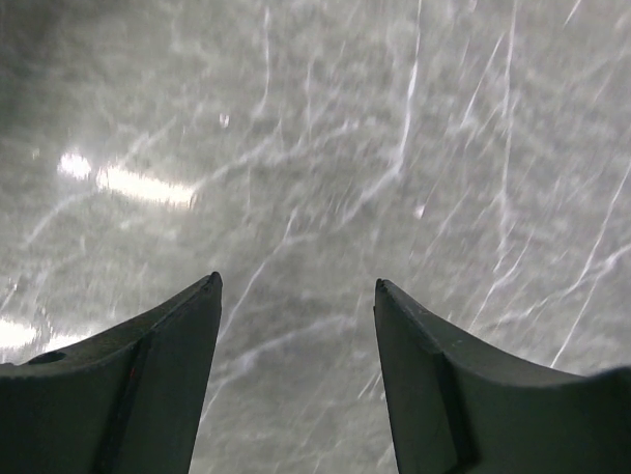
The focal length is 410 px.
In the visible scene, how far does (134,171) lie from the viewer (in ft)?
0.925

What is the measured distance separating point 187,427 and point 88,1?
291 mm

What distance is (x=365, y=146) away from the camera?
33.4 centimetres

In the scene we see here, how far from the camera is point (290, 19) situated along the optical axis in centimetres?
31.4

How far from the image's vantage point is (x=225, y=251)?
0.301 m

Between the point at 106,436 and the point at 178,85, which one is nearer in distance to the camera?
the point at 106,436

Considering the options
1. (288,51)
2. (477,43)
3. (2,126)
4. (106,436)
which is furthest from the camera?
(477,43)

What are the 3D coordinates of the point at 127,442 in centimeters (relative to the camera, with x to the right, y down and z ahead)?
(-3.6, 4.0, 7.7)

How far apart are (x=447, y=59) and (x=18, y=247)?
363mm

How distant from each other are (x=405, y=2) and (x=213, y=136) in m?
0.202

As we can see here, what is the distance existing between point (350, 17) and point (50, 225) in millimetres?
275

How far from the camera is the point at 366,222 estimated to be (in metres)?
0.335

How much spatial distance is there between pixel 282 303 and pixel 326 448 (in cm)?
12.6

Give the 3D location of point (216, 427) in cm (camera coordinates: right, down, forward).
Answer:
(-7.4, 14.3, 30.1)

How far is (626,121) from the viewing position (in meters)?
0.423

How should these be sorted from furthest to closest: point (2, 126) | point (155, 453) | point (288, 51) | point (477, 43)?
1. point (477, 43)
2. point (288, 51)
3. point (2, 126)
4. point (155, 453)

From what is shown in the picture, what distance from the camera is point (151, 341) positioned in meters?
0.088

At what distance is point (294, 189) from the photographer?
1.039 feet

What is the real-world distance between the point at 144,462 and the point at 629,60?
549 mm

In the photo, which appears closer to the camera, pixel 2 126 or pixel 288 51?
pixel 2 126

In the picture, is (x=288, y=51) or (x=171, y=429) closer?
(x=171, y=429)

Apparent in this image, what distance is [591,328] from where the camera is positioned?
412 millimetres

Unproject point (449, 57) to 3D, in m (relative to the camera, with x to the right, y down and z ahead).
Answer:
(0.118, -0.158, 0.357)
